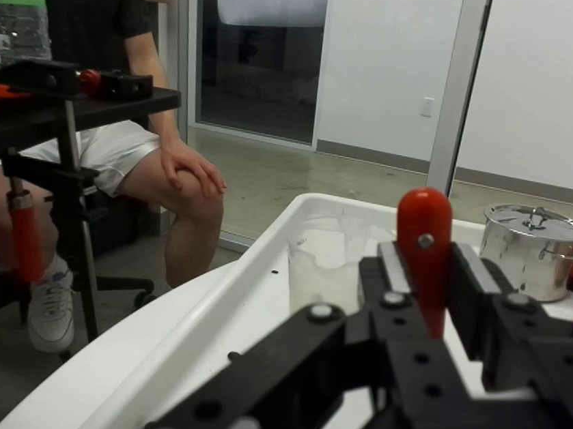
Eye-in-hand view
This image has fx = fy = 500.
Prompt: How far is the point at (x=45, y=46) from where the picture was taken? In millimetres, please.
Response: 554 mm.

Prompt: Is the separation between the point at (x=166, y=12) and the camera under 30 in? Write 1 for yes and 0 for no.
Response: 0

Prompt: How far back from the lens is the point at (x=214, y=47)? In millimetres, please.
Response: 3331 mm.

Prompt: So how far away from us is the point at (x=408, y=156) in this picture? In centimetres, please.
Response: 298.5 cm.

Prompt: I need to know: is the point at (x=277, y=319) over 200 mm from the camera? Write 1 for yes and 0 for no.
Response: 1

